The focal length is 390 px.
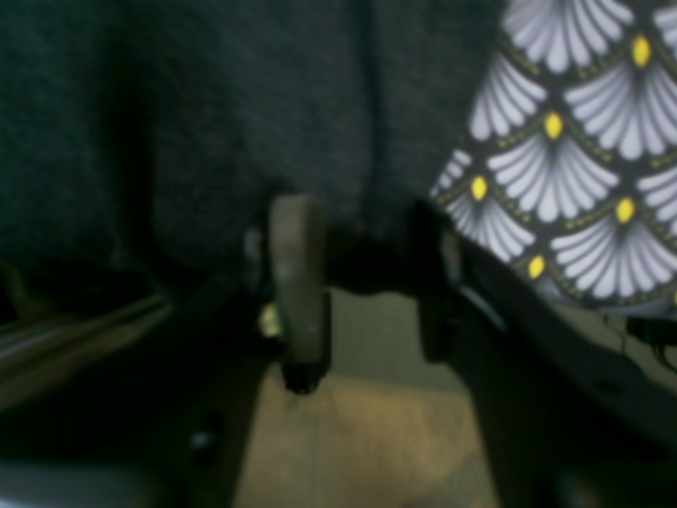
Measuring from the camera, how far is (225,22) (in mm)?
120

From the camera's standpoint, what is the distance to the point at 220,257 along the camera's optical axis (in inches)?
5.48

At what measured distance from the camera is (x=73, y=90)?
0.139m

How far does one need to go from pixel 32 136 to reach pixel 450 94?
148 mm

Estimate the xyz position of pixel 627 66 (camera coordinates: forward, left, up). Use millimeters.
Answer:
(93, -74, 48)

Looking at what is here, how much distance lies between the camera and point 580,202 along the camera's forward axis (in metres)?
0.103

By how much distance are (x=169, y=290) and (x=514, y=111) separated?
0.442ft

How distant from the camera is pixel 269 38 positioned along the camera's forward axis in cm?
11.7

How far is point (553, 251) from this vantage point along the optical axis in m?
0.107

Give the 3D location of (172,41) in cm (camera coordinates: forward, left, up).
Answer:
(12.6, 5.2, 6.7)

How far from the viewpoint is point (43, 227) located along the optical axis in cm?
15.4

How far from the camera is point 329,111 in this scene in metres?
0.116

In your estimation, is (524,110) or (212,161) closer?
(524,110)

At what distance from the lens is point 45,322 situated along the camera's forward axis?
353mm

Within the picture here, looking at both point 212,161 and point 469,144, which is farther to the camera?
point 212,161

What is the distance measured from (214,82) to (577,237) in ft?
0.392

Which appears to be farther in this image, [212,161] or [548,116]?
[212,161]

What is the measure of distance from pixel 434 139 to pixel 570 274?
0.182 ft

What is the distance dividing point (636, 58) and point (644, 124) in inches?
0.65

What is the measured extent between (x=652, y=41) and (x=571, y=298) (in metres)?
0.070

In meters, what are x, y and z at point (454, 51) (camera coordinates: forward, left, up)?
(0.100, -0.031, 0.054)
